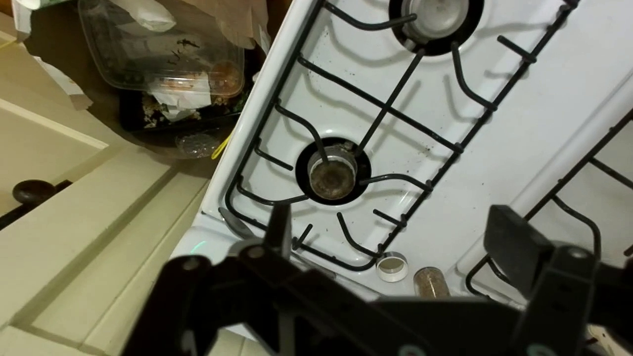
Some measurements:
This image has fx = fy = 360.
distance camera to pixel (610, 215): 17.7 in
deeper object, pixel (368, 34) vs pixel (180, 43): Pixel (180, 43)
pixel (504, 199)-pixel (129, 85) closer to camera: Pixel (504, 199)
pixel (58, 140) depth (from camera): 32.5 in
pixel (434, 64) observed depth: 16.5 in
